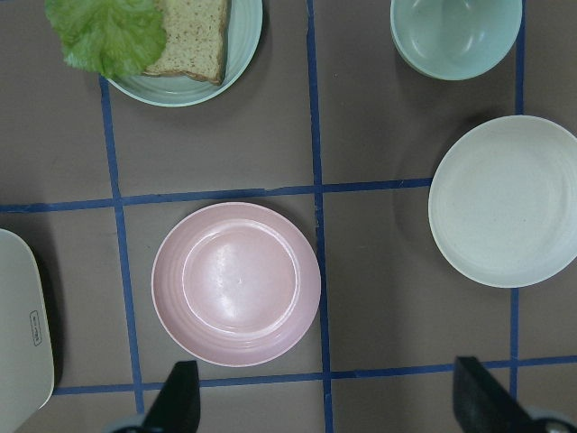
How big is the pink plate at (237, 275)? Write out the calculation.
True span ~ 20.7 cm
Opposite edges: (151, 284), (319, 284)
Apparent span = 319 - 151 = 168 px
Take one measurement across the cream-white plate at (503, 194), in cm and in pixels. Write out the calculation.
True span ~ 20.0 cm
Opposite edges: (502, 117), (502, 287)
Apparent span = 287 - 117 = 170 px
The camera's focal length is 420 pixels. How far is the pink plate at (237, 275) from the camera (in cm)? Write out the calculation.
Depth = focal length * true span / apparent span = 420 * 20.7 / 168 = 51.8 cm
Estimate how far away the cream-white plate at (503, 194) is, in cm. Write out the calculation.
Depth = focal length * true span / apparent span = 420 * 20.0 / 170 = 49.4 cm
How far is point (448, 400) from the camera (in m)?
0.562
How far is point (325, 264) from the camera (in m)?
0.529
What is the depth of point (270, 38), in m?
0.478
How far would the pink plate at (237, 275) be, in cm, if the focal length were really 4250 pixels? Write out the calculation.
Depth = focal length * true span / apparent span = 4250 * 20.7 / 168 = 523.7 cm
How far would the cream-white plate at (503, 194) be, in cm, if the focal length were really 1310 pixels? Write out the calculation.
Depth = focal length * true span / apparent span = 1310 * 20.0 / 170 = 154.1 cm
